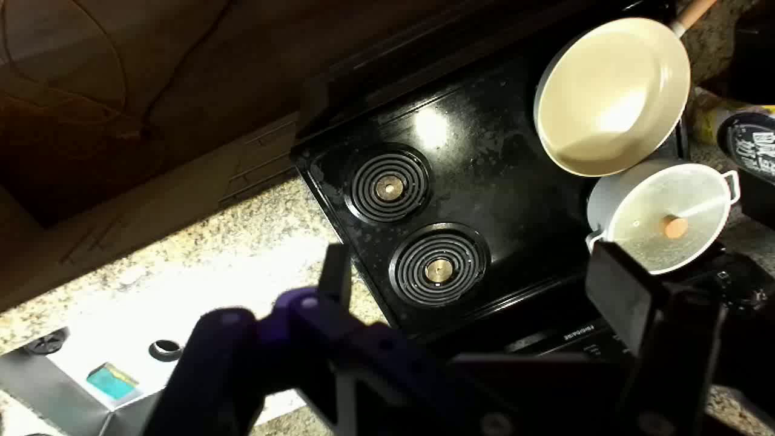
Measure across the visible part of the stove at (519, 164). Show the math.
Actual span ≈ 60.5 cm
Edge pixels: (473, 60), (594, 332)
Span in pixels = √((594 − 473)² + (332 − 60)²) = 298 px
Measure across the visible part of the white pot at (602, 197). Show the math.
Actual span ≈ 26.4 cm
Edge pixels: (589, 201), (722, 228)
Span in pixels = √((722 − 589)² + (228 − 201)²) = 136 px
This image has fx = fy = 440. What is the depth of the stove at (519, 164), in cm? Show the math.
Depth = focal length × actual span / span in pixels = 440 × 60.5 / 298 = 89.3 cm
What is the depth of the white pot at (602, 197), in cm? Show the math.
Depth = focal length × actual span / span in pixels = 440 × 26.4 / 136 = 85.4 cm
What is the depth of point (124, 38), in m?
1.461
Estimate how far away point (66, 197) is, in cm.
167.5
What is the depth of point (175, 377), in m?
0.089
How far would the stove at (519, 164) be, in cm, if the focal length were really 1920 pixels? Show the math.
Depth = focal length × actual span / span in pixels = 1920 × 60.5 / 298 = 389.8 cm
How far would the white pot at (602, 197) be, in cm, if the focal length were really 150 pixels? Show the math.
Depth = focal length × actual span / span in pixels = 150 × 26.4 / 136 = 29.1 cm
